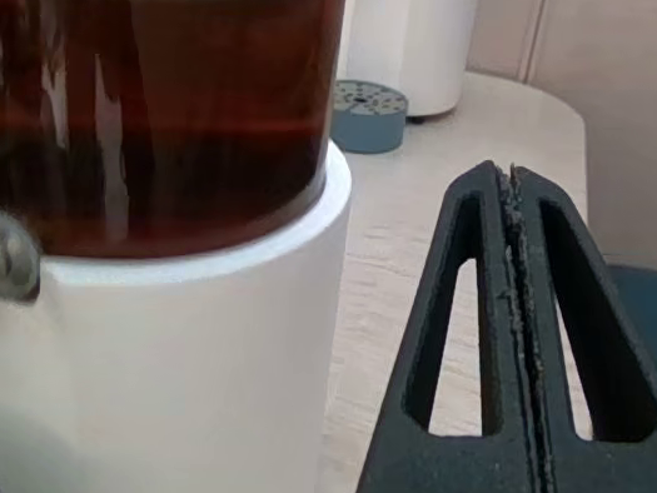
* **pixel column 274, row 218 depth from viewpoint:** 13.5 inches
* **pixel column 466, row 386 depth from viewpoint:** 24.2 inches
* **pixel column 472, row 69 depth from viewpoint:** 50.2 inches
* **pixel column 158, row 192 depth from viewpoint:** 12.3 inches
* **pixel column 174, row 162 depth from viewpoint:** 12.1 inches
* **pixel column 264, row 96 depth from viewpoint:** 12.1 inches
